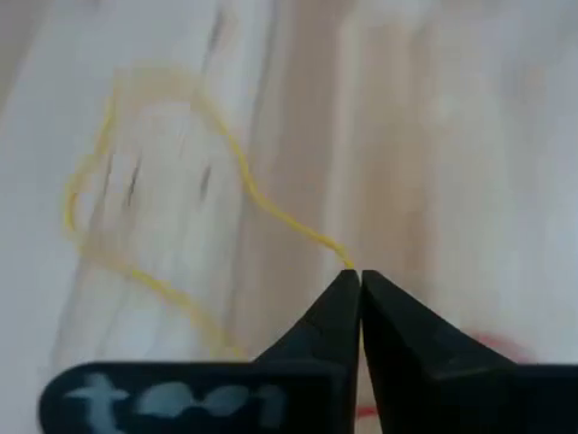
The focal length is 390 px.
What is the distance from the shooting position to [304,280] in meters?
0.14

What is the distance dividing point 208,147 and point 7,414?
0.11m

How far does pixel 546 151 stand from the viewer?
6.77 inches

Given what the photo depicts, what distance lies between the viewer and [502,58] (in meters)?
0.19

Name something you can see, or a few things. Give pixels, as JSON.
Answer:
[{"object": "thin yellow band", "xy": [71, 206]}]

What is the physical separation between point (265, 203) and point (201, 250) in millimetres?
30

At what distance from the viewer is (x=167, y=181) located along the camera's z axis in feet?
0.51

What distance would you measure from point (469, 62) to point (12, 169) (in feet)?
0.66

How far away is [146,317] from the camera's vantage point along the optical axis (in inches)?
5.38

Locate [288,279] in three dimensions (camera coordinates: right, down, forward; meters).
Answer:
(0.000, 0.023, 0.144)

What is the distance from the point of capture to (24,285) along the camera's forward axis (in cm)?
13.8

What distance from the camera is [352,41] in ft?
0.61

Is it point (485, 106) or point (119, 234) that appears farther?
point (485, 106)

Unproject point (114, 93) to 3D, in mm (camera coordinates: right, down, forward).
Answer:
(-70, -50, 166)

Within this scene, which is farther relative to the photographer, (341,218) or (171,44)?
(171,44)

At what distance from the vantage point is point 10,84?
0.16 metres

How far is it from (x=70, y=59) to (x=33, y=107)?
0.085 ft

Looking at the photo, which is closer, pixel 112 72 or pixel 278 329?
pixel 278 329
